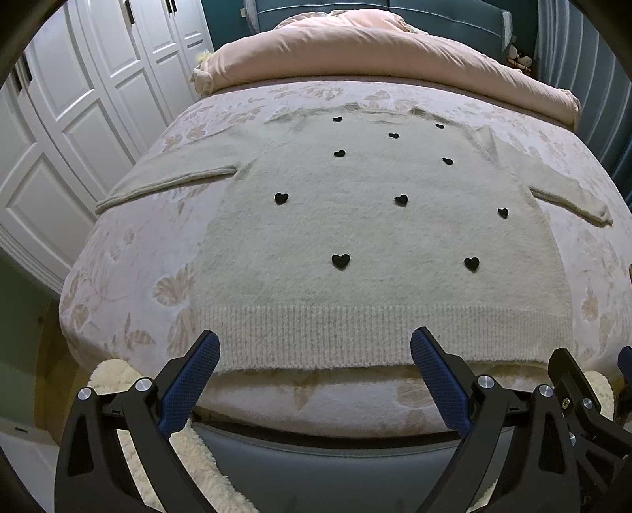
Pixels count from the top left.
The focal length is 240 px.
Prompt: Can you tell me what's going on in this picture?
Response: A cream sweater with small dark hearts is spread out on a bed with a floral cover, with black and blue robot grippers in the foreground and white cupboard doors to the left.

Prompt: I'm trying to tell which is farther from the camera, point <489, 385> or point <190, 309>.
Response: point <190, 309>

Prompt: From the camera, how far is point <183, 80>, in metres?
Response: 1.148

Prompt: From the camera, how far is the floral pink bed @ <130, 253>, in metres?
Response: 0.304

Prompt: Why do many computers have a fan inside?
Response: The fan moves air through the computer to keep its parts from overheating.

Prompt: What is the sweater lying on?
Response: A bed

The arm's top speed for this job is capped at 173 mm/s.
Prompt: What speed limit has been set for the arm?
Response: The arm's speed is capped at 173 mm/s.

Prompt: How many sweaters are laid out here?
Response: One

